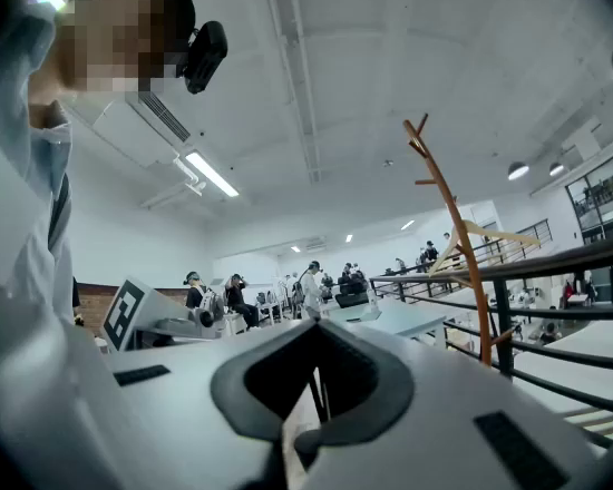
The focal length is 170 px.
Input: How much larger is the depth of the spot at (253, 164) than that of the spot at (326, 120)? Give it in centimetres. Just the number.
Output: 61
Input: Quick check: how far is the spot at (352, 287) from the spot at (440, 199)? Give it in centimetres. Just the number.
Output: 346
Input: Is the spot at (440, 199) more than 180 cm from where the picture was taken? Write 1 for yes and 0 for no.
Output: 1
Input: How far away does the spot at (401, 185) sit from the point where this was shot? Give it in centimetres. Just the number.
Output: 352
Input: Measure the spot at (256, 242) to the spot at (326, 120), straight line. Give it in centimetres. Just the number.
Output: 292
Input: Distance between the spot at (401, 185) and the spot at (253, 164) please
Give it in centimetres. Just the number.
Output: 336
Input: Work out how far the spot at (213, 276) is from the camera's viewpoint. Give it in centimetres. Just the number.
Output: 382
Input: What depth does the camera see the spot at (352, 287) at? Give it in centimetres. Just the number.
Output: 232
